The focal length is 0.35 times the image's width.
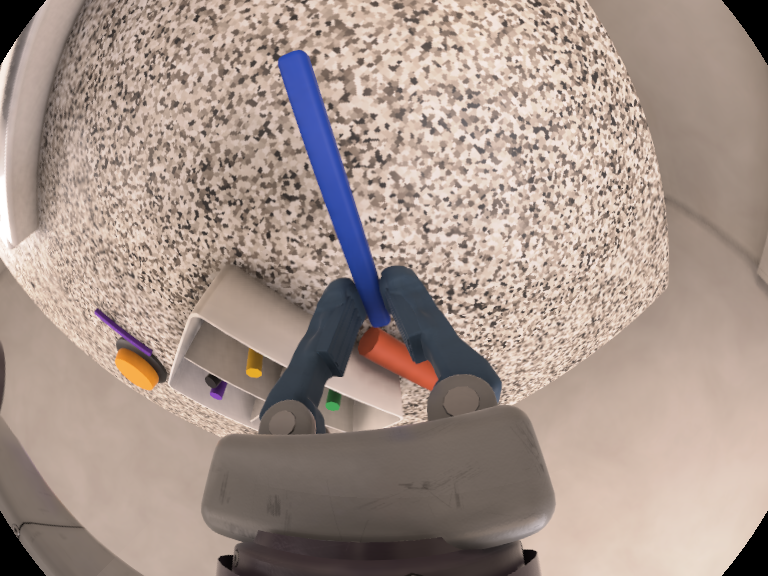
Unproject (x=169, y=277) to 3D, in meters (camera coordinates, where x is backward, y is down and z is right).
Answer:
(-0.216, -0.011, -0.223)

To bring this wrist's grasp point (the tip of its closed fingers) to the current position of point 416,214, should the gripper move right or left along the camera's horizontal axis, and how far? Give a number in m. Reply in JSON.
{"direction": "right", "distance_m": 0.030}

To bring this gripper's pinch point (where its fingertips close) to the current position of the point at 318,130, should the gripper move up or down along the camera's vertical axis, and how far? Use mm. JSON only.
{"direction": "up", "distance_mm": 52}

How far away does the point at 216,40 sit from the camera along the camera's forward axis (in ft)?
0.333

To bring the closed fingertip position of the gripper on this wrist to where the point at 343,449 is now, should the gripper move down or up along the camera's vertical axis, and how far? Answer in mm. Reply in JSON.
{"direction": "down", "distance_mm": 29}

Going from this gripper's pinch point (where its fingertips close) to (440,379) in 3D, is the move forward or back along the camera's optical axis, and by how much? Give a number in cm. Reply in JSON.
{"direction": "back", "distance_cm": 5.0}

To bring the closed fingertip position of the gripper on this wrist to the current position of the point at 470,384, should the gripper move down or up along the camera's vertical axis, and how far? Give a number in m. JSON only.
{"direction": "down", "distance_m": 0.023}

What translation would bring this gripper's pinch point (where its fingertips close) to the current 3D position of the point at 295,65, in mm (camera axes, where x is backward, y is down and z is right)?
(63, -71, -22)

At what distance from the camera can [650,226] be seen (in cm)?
19.9

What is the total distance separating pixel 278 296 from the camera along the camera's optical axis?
23.0 centimetres

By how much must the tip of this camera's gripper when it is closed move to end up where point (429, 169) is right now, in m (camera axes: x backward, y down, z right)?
(-0.053, -0.086, 0.038)

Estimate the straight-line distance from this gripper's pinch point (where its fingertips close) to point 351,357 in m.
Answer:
0.147

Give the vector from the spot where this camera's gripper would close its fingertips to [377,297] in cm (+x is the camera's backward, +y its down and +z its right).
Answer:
(0.8, 0.2, 0.2)

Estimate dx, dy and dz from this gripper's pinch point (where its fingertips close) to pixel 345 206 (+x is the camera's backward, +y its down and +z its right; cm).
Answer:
(3.3, -3.0, -0.8)

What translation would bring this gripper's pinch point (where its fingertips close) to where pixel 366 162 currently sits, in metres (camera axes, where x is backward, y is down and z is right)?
(-0.048, -0.088, -0.007)

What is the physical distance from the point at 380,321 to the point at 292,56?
0.368ft

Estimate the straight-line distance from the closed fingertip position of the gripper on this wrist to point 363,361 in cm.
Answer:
15.6

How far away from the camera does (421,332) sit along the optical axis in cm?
8.5
